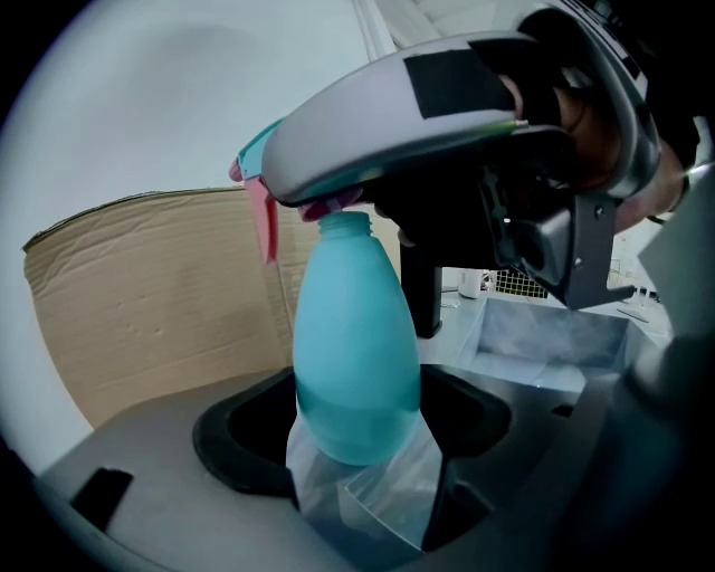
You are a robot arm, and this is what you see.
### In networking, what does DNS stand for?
Domain Name System

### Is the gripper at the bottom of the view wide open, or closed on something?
Closed on something

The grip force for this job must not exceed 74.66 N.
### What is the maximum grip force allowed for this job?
The maximum grip force allowed is 74.66 N.

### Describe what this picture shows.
A turquoise bottle sits between the black fingers of a gripper while another gray device is held at its pink-and-blue spray top, with cardboard and a white surface behind.

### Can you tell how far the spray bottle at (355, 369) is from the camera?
Approximately 2.3 inches.

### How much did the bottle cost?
Can't tell from the photo

